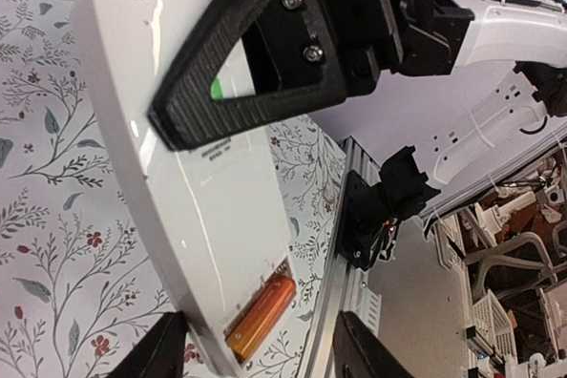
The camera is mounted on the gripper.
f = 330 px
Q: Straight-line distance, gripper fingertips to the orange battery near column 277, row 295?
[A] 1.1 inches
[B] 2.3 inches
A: [A]
